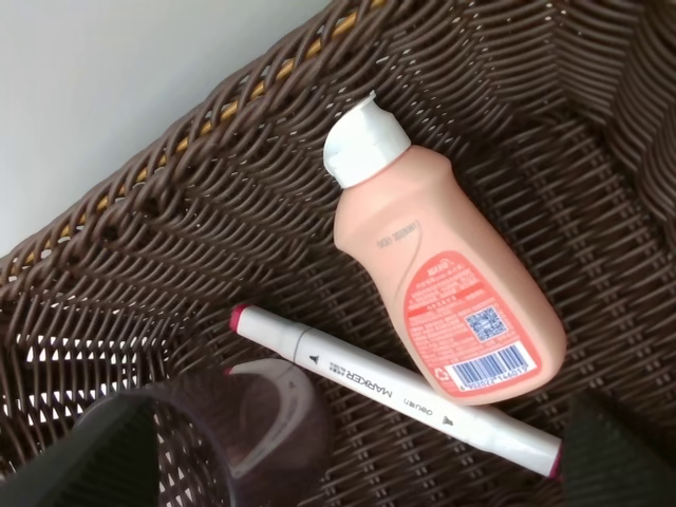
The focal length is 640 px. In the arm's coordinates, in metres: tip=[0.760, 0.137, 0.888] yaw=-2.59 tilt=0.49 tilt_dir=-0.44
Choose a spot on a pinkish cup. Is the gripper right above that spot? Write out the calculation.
Pinkish cup: pixel (255, 424)
Going straight down, the gripper lands at: (440, 341)
Gap right in the picture ≈ -0.065 m
Gap up in the picture ≈ -0.029 m
Picture right, in the arm's axes = (cos(yaw), sin(yaw)) = (cos(-2.59), sin(-2.59)) = (-0.852, -0.524)
Picture up, in the arm's axes = (-sin(yaw), cos(yaw)) = (0.524, -0.852)
Move = gap right × picture right + gap up × picture up = -0.065 × (-0.852, -0.524) + (-0.029) × (0.524, -0.852) = (0.040, 0.059) m
Goal = tip + move = (0.760, 0.137) + (0.040, 0.059) = (0.800, 0.196) m
Distance to move = √(0.040² + 0.059²) = 0.071 m
Lined up (within 0.02 m)? 0.071 ≥ 0.02, so no
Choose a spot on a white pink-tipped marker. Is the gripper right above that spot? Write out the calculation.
White pink-tipped marker: pixel (391, 391)
Going straight down, the gripper lands at: (440, 341)
Gap right in the picture ≈ -0.024 m
Gap up in the picture ≈ -0.025 m
Picture right, in the arm's axes = (cos(yaw), sin(yaw)) = (cos(-2.59), sin(-2.59)) = (-0.852, -0.524)
Picture up, in the arm's axes = (-sin(yaw), cos(yaw)) = (0.524, -0.852)
Move = gap right × picture right + gap up × picture up = -0.024 × (-0.852, -0.524) + (-0.025) × (0.524, -0.852) = (0.007, 0.034) m
Goal = tip + move = (0.760, 0.137) + (0.007, 0.034) = (0.767, 0.171) m
Distance to move = √(0.007² + 0.034²) = 0.035 m
Lined up (within 0.02 m)? 0.035 ≥ 0.02, so no
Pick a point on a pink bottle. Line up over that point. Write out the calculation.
Pink bottle: pixel (445, 285)
Going straight down, the gripper lands at: (440, 341)
Gap right in the picture ≈ 0.004 m
Gap up in the picture ≈ 0.020 m
Picture right, in the arm's axes = (cos(yaw), sin(yaw)) = (cos(-2.59), sin(-2.59)) = (-0.852, -0.524)
Picture up, in the arm's axes = (-sin(yaw), cos(yaw)) = (0.524, -0.852)
Move = gap right × picture right + gap up × picture up = 0.004 × (-0.852, -0.524) + 0.020 × (0.524, -0.852) = (0.007, -0.019) m
Goal = tip + move = (0.760, 0.137) + (0.007, -0.019) = (0.767, 0.118) m
Distance to move = √(0.007² + (-0.019)²) = 0.02025 m
Lined up before the move (within 0.02 m)? 0.02025 ≥ 0.02, so no
